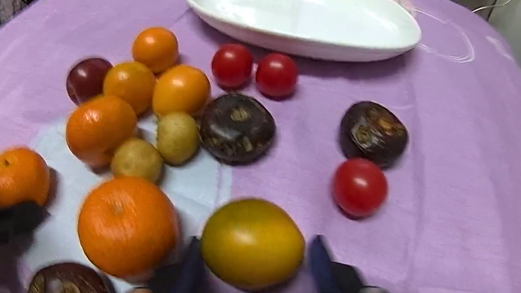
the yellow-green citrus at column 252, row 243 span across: 41 millimeters.
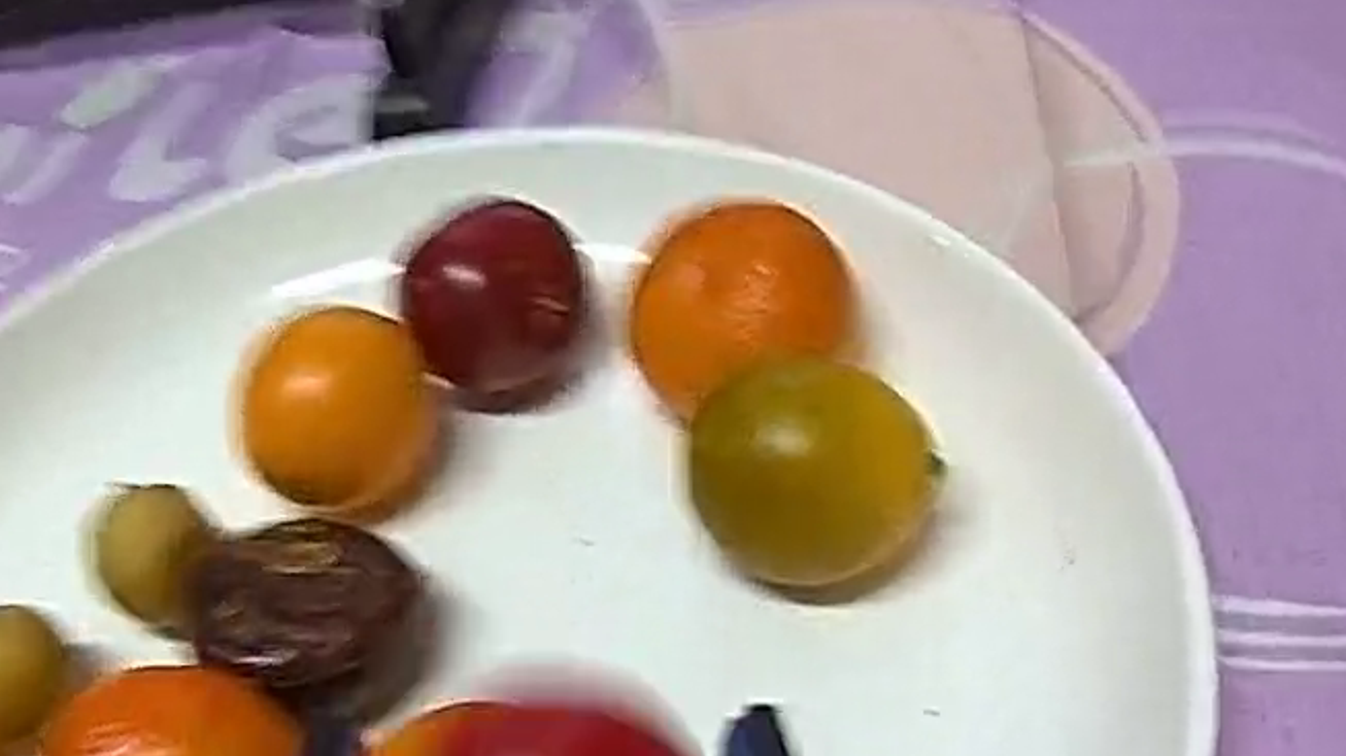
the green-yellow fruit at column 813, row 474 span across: 43 millimeters.
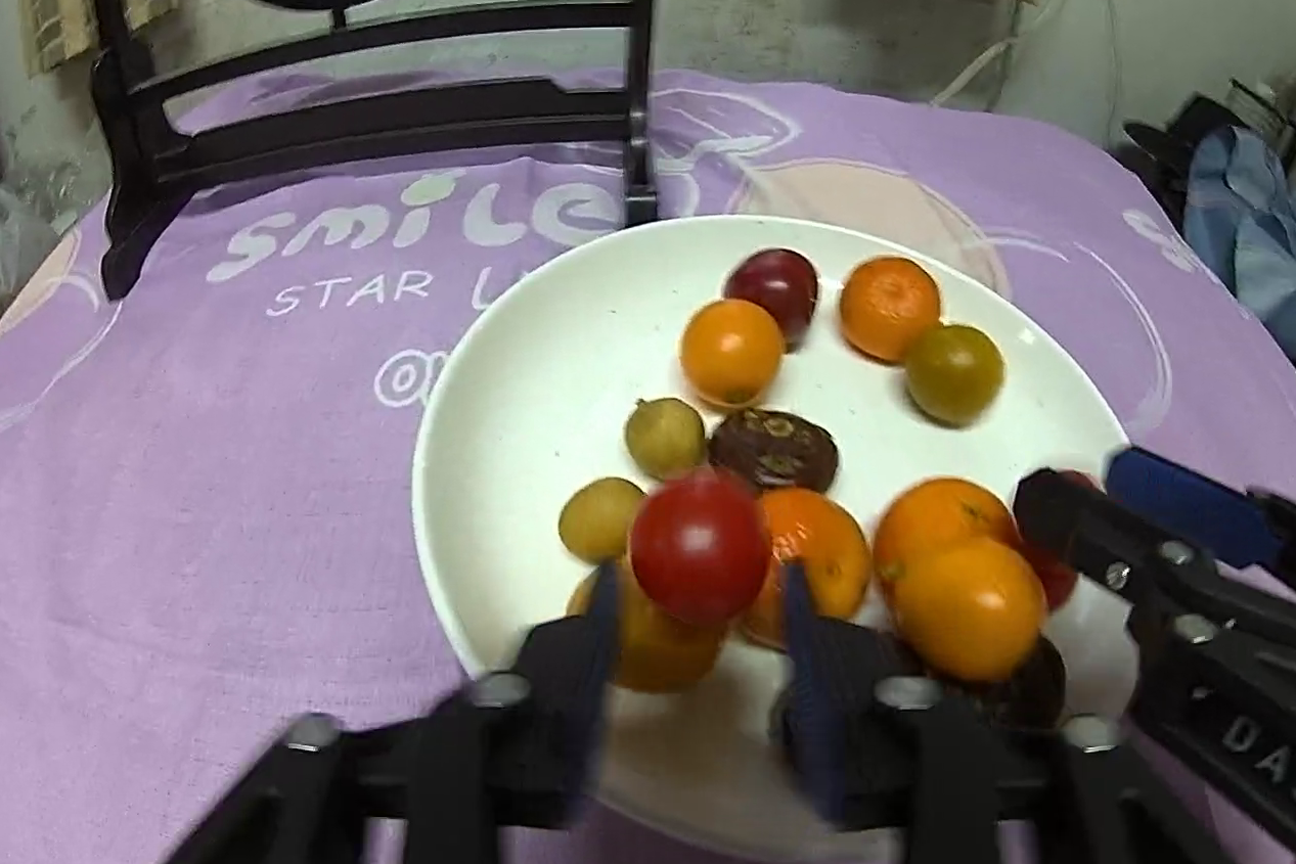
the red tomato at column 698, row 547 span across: 26 millimeters.
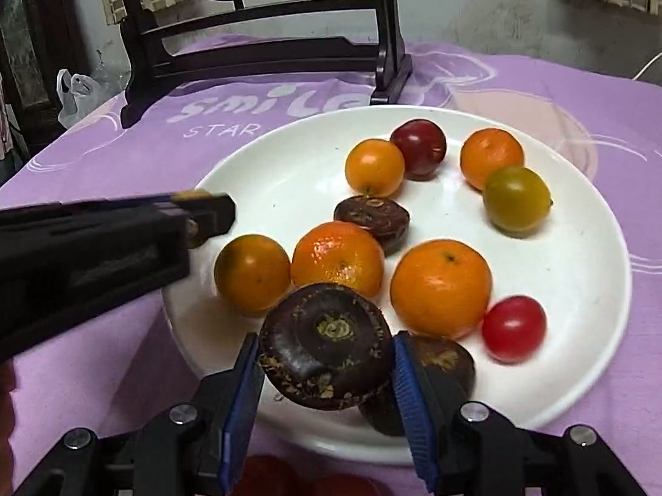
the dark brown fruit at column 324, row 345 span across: 40 millimeters.
